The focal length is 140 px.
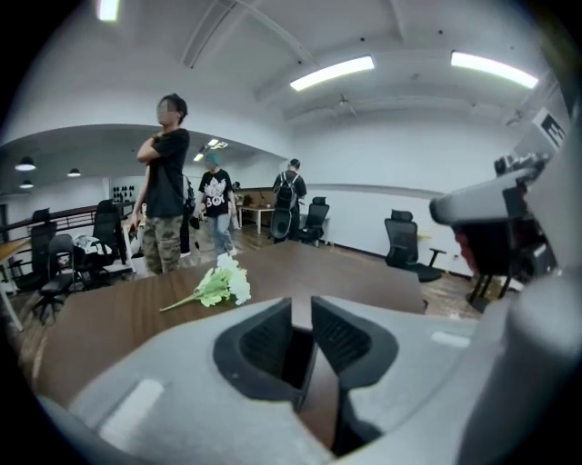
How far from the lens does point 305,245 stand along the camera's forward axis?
3.107 ft

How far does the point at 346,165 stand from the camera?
9.084 ft

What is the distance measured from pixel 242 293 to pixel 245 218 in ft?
17.80

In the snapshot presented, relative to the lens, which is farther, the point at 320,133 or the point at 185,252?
the point at 320,133

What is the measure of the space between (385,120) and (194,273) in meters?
3.66

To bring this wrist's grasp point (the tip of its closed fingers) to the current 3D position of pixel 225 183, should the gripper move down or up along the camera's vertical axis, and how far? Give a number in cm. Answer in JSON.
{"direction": "up", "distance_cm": 78.1}

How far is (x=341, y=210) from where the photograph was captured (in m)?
3.12

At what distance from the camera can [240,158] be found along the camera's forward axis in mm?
5026

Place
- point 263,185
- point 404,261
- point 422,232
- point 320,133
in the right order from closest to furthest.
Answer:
point 404,261 < point 422,232 < point 320,133 < point 263,185

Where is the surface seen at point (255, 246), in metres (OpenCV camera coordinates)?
(-0.885, 0.351, 2.982)

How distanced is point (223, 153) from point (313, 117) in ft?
15.99

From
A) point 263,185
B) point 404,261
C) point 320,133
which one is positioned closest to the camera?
point 404,261

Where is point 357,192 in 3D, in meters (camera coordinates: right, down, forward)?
(1.359, -0.854, 2.815)

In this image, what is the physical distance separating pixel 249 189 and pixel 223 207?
328.0 centimetres

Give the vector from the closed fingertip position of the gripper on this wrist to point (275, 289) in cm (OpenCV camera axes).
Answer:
(-7.9, 15.7, 36.0)

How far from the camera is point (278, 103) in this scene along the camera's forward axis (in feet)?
8.47

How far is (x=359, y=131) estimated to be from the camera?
2.42 meters

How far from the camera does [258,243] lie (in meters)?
3.17

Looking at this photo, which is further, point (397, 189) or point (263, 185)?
point (263, 185)

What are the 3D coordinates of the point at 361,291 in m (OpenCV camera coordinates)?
(0.244, 0.228, 0.460)

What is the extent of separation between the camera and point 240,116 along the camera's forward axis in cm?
220.6

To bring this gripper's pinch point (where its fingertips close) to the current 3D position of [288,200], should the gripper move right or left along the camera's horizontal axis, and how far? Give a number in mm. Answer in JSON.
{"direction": "left", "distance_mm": 116}

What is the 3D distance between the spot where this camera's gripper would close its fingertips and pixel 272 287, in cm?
41.3

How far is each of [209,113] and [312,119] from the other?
7.833 feet

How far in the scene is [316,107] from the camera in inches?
97.86

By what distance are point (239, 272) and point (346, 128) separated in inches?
137.79

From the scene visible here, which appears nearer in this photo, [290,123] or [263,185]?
[290,123]
